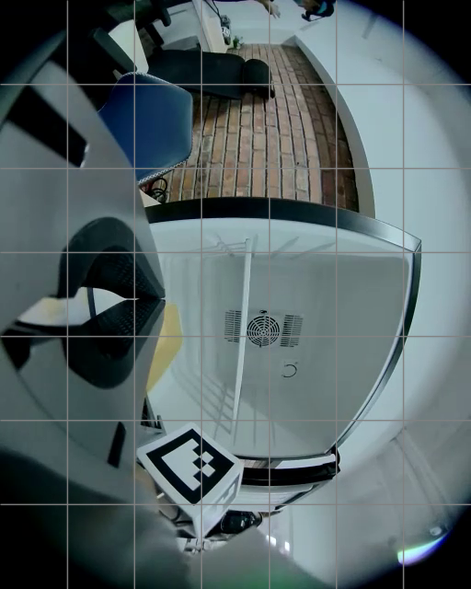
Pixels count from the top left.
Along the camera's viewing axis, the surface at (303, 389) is 33 centimeters out.
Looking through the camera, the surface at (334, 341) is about 24 centimeters away.
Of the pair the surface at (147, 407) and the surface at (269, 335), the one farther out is the surface at (269, 335).
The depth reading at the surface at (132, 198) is 5 centimeters.
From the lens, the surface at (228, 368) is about 38 centimeters away.
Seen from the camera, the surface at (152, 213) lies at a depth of 12 centimeters.
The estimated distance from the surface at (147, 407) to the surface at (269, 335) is 30 centimeters.
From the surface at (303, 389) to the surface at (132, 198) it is 49 centimeters.
